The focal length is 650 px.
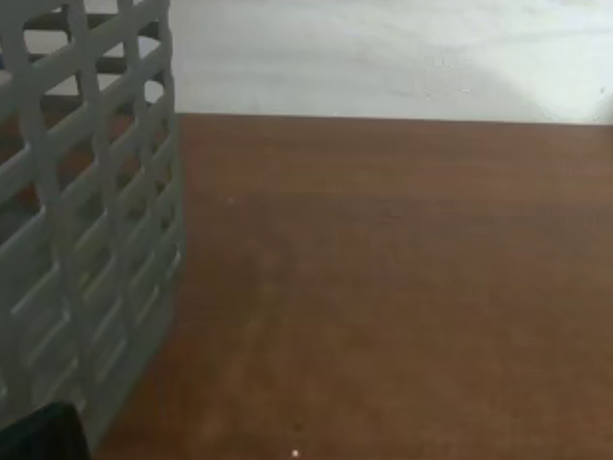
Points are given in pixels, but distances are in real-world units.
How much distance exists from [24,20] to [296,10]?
1.396 feet

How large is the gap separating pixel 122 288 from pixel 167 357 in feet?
0.236

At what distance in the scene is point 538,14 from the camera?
0.545m

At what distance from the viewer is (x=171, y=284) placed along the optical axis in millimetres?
372

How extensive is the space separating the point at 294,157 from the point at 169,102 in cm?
25.0

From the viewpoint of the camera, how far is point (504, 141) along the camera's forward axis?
0.565 m

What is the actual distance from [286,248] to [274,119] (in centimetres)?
22.9

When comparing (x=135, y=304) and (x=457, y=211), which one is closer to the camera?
(x=135, y=304)

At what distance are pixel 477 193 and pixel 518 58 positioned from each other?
16.4 centimetres

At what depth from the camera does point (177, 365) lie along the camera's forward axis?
0.363 metres

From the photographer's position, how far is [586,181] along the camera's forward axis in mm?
494

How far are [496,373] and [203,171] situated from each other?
31.7cm

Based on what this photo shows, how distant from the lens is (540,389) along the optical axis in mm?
318

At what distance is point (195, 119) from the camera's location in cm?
65.6

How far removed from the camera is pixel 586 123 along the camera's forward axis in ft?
1.931

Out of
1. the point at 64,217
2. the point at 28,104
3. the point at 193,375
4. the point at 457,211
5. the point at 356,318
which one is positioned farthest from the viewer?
the point at 457,211

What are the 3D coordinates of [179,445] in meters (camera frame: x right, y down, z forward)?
(-0.057, 0.100, 0.317)

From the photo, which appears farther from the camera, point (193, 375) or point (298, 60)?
point (298, 60)

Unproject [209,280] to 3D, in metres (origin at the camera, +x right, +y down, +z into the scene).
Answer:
(-0.060, 0.032, 0.426)

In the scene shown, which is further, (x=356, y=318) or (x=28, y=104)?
(x=356, y=318)

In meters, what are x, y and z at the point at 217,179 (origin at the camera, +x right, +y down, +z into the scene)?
(-0.070, -0.042, 0.545)

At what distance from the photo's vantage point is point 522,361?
0.337m

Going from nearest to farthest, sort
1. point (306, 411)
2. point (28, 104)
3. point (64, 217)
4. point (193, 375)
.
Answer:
1. point (28, 104)
2. point (64, 217)
3. point (306, 411)
4. point (193, 375)
